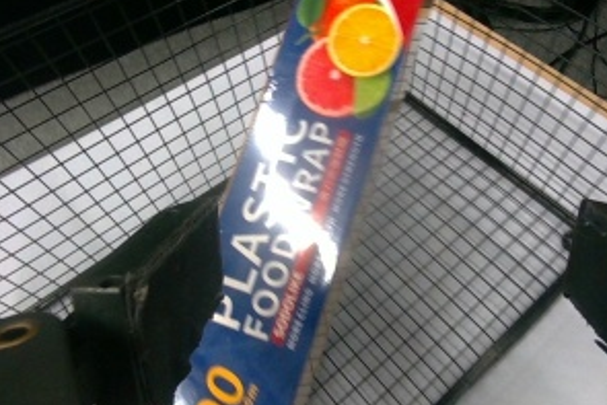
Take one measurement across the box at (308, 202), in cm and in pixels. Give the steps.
Actual size ≈ 4.8 cm
Edge pixels: (231, 179), (352, 215)
Size in the image = √((352 - 231)² + (215 - 179)²) = 126 px
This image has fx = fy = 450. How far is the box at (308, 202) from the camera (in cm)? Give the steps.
Depth = focal length · actual size / size in the image = 450 · 4.8 / 126 = 17.1 cm
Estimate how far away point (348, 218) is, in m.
0.165
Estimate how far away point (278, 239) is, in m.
0.166
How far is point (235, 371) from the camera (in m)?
0.162
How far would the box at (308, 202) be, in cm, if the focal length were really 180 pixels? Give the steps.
Depth = focal length · actual size / size in the image = 180 · 4.8 / 126 = 6.9 cm
